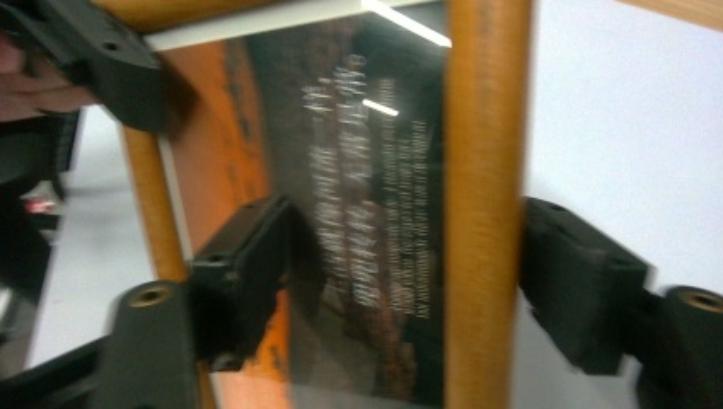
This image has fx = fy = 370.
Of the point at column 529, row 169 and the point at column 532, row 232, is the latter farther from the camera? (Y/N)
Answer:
N
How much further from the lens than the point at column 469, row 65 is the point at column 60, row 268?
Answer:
20 cm behind.
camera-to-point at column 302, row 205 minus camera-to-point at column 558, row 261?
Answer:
The gap is 2 cm.
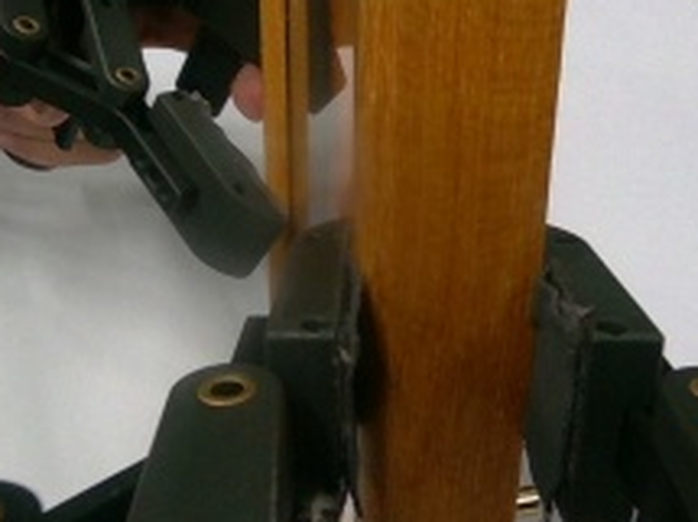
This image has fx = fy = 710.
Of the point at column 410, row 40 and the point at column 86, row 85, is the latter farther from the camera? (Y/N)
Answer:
Y
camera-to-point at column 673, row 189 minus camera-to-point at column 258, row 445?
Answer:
The gap is 25 cm.
